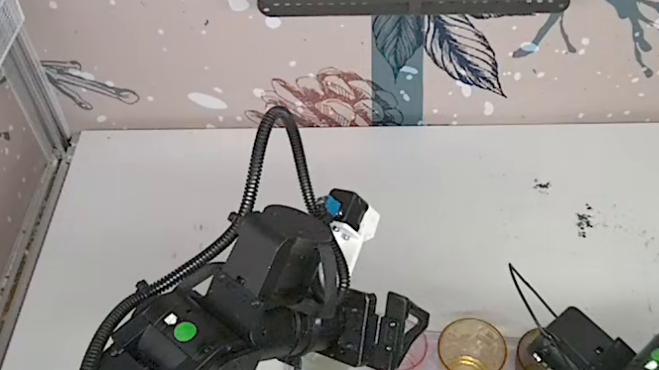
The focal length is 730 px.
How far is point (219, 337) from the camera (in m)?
0.510
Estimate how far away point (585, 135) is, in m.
1.241
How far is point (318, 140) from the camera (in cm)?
125.1
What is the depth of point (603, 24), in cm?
111.9
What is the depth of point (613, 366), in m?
0.644
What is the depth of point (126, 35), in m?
1.116
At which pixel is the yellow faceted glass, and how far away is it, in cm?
(468, 355), 94.1 cm
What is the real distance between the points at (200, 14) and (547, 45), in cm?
54.3
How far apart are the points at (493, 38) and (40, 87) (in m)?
0.736
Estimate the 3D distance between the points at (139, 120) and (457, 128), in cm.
54.4
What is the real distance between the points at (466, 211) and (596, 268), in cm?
20.9
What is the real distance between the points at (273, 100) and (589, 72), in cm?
52.5
